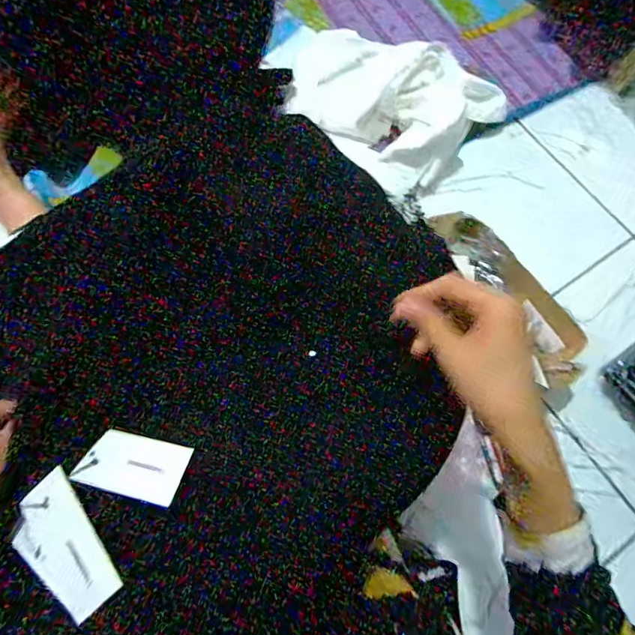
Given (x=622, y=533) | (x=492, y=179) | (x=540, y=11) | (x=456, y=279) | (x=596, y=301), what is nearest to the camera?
(x=456, y=279)

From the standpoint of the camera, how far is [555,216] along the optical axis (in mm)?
794

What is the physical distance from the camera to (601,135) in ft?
2.743

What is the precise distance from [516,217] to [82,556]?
0.742 metres

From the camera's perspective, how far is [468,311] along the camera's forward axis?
1.090 ft

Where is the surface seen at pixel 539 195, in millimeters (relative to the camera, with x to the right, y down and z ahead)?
(370, -205, 805)

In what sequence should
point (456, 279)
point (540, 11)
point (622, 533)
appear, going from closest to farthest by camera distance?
point (456, 279)
point (622, 533)
point (540, 11)

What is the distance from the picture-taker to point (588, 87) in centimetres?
86.1

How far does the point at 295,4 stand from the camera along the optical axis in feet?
2.988

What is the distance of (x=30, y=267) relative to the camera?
0.408m

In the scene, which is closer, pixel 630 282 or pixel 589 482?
pixel 589 482

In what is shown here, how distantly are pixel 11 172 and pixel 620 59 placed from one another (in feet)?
3.462

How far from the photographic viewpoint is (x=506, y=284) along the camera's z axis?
2.238 ft

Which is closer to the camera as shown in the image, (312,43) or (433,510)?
(433,510)

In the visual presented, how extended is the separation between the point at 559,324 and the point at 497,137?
35.7cm

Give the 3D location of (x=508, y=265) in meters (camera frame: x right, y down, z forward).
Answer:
(0.268, -0.074, 0.679)

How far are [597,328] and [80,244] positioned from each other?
69.0cm

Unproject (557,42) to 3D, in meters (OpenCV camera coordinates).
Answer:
(0.446, -0.512, 0.890)

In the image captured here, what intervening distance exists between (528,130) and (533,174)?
0.273 ft

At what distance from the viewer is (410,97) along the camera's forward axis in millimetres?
764

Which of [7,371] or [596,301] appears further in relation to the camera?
[596,301]

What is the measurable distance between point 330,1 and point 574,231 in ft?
2.082

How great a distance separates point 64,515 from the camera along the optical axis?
328 mm
